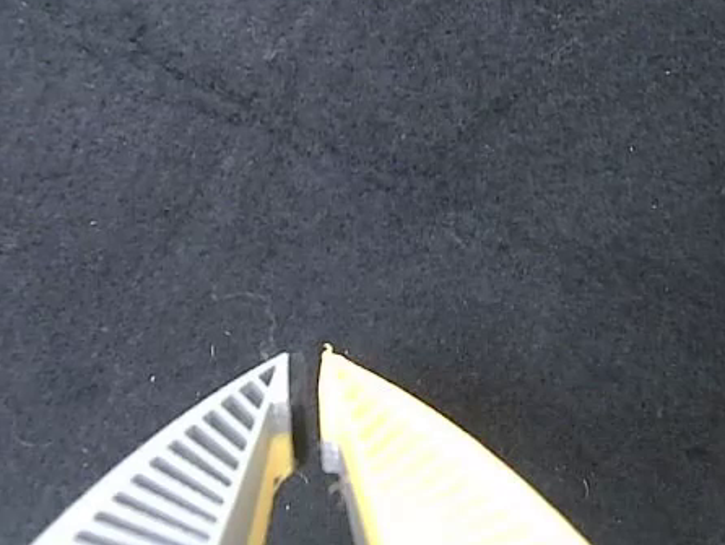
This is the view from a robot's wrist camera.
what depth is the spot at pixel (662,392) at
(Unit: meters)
It's roughly 0.184 m from the lens.
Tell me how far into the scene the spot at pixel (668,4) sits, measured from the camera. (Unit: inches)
The camera is 8.3 in from the spot at pixel (668,4).
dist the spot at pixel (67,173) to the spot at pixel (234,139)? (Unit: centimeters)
My estimate is 4.1 cm.
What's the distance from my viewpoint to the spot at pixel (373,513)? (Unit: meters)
Its depth is about 0.095 m.
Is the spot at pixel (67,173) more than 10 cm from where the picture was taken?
Yes.
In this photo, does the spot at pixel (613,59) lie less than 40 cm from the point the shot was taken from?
Yes.
